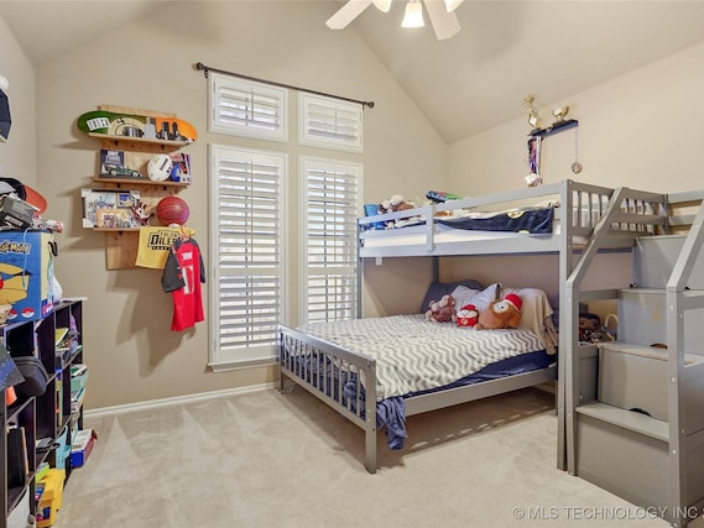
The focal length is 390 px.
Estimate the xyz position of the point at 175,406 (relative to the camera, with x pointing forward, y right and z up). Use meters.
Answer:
(3.29, -1.49, -1.20)

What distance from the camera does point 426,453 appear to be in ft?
8.28

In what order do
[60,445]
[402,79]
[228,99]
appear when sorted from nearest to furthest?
[60,445], [228,99], [402,79]

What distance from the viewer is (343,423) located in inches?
115

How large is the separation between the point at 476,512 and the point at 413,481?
1.23 ft

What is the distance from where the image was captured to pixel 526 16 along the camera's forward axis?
3201mm

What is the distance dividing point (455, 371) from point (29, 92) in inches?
141

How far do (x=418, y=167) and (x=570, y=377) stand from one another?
9.91ft

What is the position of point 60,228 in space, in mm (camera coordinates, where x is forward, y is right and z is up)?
(1872, -1412, 173)

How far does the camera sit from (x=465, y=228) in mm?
3077

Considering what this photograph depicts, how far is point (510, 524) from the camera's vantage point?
72.6 inches

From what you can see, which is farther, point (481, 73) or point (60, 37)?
point (481, 73)

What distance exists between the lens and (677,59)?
9.38ft

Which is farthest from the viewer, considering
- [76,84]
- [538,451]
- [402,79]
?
[402,79]

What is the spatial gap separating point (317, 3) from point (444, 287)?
3.24 meters

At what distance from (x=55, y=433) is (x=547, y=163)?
13.7 feet

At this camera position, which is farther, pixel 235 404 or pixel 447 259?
pixel 447 259

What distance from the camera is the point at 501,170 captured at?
13.8ft

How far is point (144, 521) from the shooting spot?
6.03 feet

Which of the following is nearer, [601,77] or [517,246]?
[517,246]

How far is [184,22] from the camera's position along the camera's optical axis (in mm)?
3357

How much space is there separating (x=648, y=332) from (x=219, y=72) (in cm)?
376

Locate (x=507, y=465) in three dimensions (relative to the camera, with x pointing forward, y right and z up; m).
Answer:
(2.37, 0.93, -1.20)
